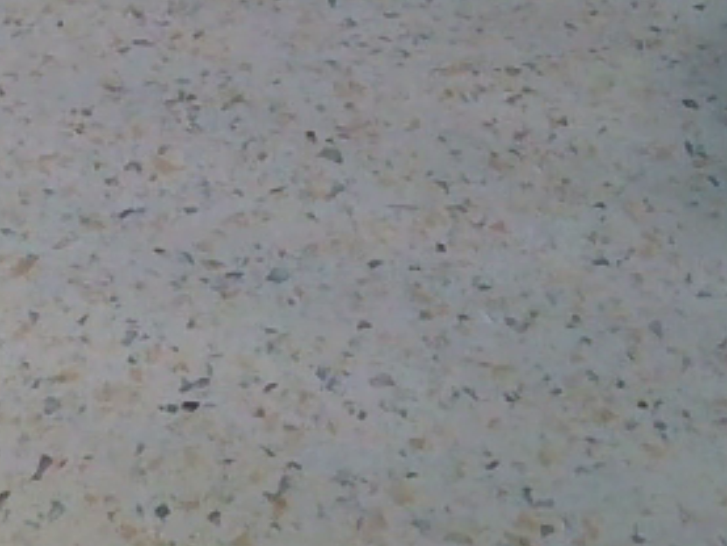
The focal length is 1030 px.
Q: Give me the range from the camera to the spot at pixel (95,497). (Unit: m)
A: 0.171 metres
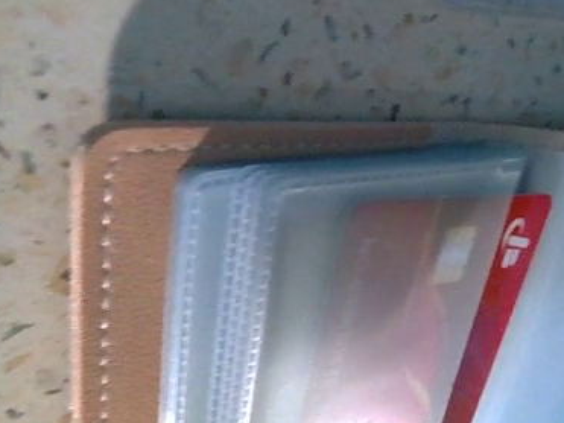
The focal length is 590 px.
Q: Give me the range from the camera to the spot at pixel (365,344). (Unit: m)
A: 0.096 metres
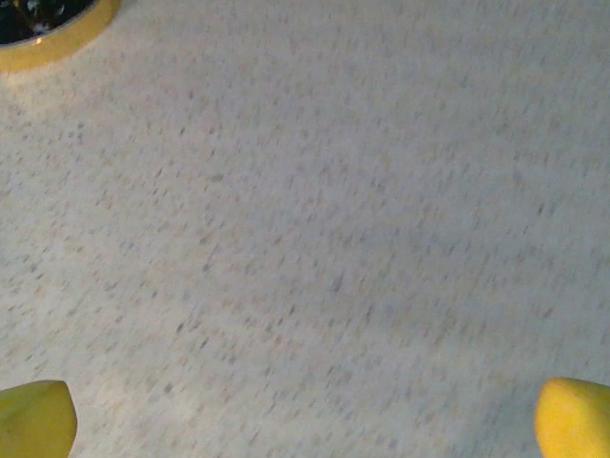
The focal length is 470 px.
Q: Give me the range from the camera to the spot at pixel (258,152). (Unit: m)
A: 0.300 metres
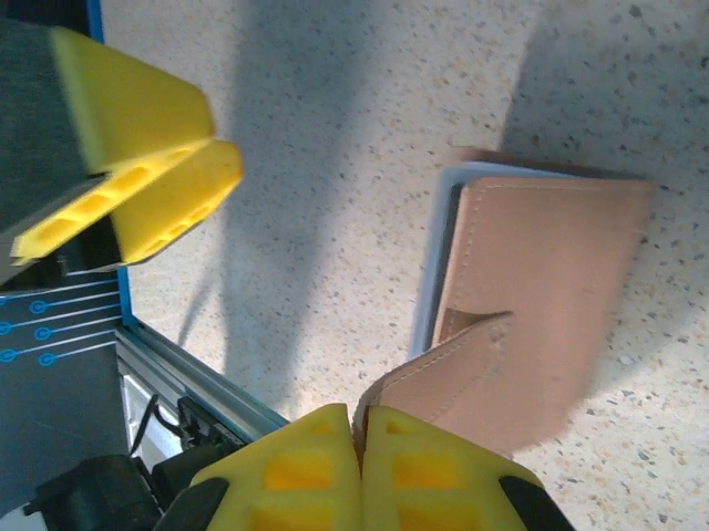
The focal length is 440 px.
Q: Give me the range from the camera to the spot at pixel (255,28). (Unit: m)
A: 0.294 metres
